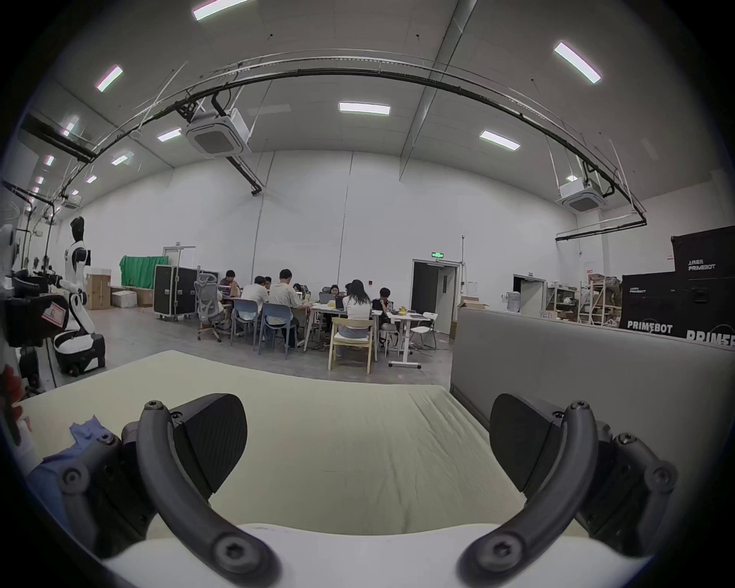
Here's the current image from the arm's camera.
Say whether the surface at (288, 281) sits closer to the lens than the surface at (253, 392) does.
no

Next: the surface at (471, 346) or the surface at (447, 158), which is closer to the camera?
the surface at (471, 346)

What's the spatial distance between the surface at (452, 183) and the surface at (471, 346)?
684 cm

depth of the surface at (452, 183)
618 cm

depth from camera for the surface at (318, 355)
342 cm

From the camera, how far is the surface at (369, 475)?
51 cm

